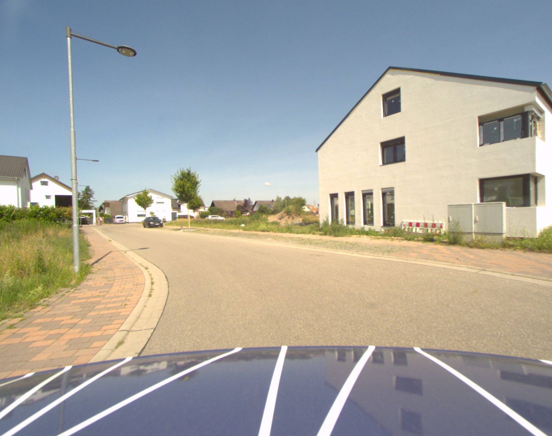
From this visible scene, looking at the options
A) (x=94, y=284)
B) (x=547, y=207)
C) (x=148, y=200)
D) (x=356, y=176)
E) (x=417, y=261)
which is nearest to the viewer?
(x=94, y=284)

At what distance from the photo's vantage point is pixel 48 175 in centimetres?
4869

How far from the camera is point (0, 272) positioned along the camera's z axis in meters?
6.51

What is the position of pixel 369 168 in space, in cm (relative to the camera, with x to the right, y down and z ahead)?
(587, -305, 1584)

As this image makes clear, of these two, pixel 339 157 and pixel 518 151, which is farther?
pixel 339 157

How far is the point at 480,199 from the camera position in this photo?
37.2 feet

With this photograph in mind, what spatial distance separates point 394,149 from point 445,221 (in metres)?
7.34

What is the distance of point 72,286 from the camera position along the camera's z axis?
6.32m

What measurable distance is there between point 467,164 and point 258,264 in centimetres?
1076

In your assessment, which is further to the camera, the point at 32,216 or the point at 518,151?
the point at 32,216

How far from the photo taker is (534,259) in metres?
6.67

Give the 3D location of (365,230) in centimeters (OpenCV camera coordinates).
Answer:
(573, 80, 1615)

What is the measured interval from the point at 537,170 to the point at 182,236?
19.8 m

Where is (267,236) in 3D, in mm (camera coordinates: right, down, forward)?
(-473, 1126, 15544)

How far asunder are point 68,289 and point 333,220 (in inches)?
616

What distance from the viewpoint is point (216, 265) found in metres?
8.32

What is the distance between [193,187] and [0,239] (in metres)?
12.8

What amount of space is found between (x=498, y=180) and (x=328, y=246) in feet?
26.2

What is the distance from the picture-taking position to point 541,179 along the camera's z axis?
11.0 metres

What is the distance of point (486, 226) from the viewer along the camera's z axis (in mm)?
8067

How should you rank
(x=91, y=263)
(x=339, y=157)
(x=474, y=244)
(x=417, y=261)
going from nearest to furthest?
1. (x=417, y=261)
2. (x=474, y=244)
3. (x=91, y=263)
4. (x=339, y=157)

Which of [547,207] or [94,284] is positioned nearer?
[94,284]

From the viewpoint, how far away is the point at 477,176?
1131cm
